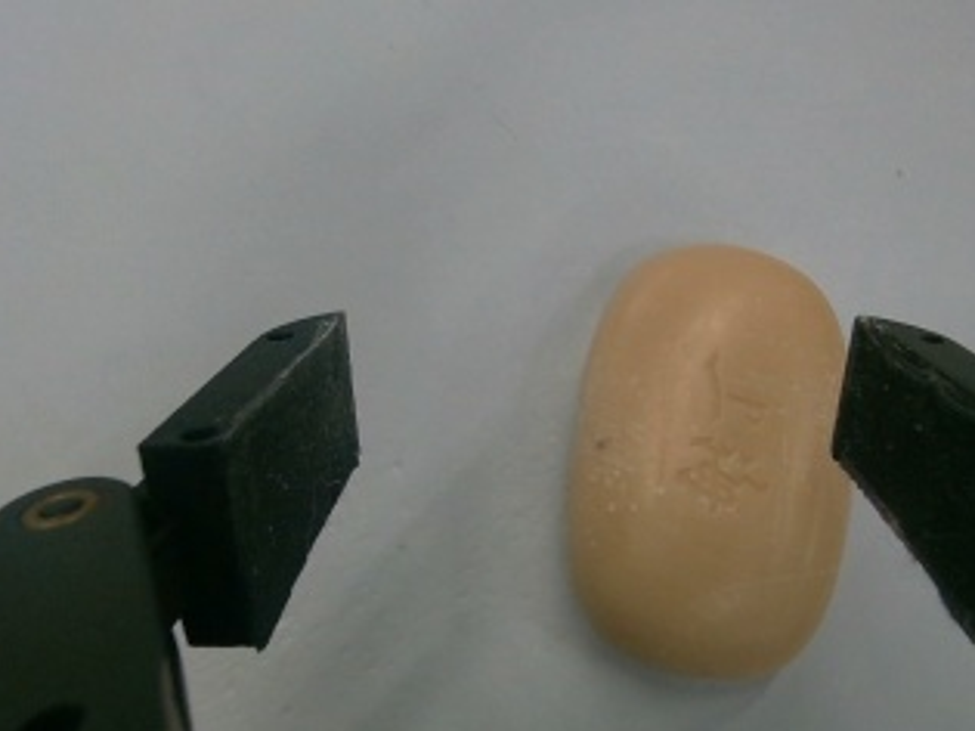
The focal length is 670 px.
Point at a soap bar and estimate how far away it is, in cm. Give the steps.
Location: (707, 463)
Edge pixels: (682, 673), (743, 250)
Apparent span = √((743 - 682)² + (673 - 250)²) = 427 px
Physical span ≈ 9.0 cm
Depth = focal length · physical span / apparent span = 670 · 9.0 / 427 = 14.1 cm
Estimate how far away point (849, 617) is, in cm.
15.0
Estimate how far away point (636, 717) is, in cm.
14.3
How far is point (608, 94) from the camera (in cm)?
18.8
